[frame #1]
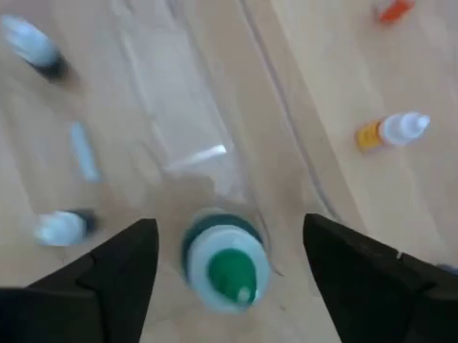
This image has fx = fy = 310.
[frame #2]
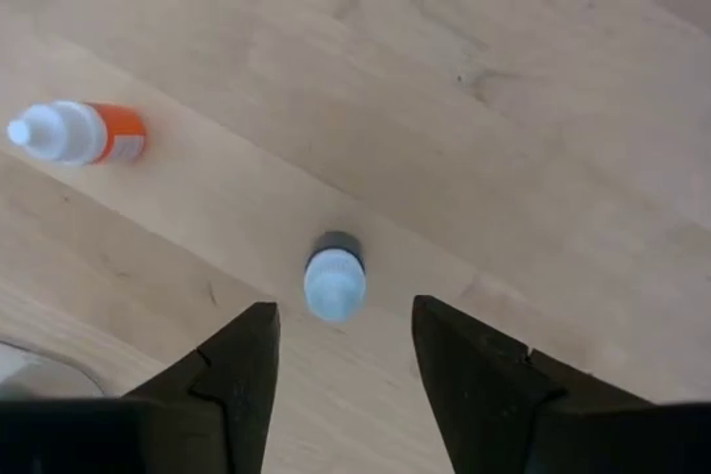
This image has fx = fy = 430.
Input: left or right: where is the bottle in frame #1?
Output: Right
